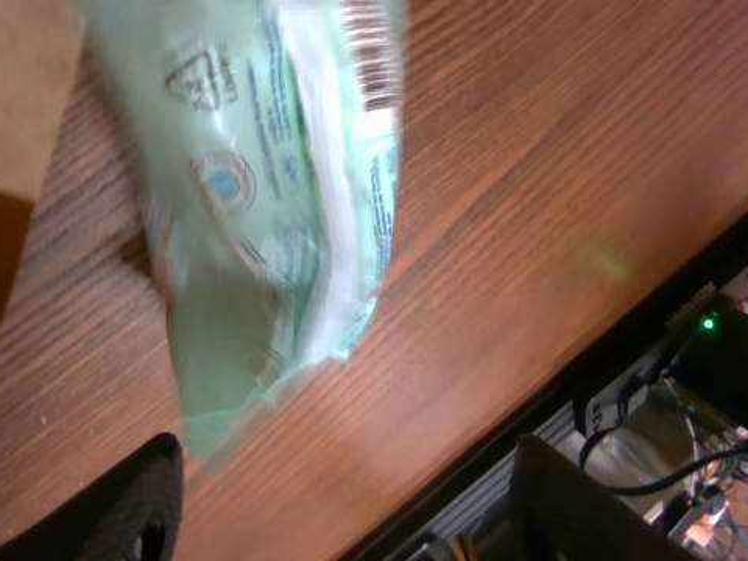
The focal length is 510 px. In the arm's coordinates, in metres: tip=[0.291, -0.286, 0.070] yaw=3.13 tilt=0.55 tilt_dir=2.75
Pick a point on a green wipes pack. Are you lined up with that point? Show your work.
Green wipes pack: at (254, 80)
Going straight down, the gripper lands at: (265, 343)
Error right in the picture ≈ 0.009 m, ignoring height (the point only appears left of the landing spot because of the viewpoint)
Error up in the picture ≈ 0.055 m
Picture right, in the arm's axes = (cos(yaw), sin(yaw)) = (cos(3.13), sin(3.13)) = (-1.000, 0.012)
Picture up, in the arm's axes = (-sin(yaw), cos(yaw)) = (-0.012, -1.000)
Move = error right × picture right + error up × picture up = 0.009 × (-1.000, 0.012) + 0.055 × (-0.012, -1.000) = (-0.010, -0.055) m
Goal = tip + move = (0.291, -0.286) + (-0.010, -0.055) = (0.281, -0.341) m
Length of the move = √((-0.010)² + (-0.055)²) = 0.056 m
Lined up (within 0.02 m)? 0.056 ≥ 0.02, so no
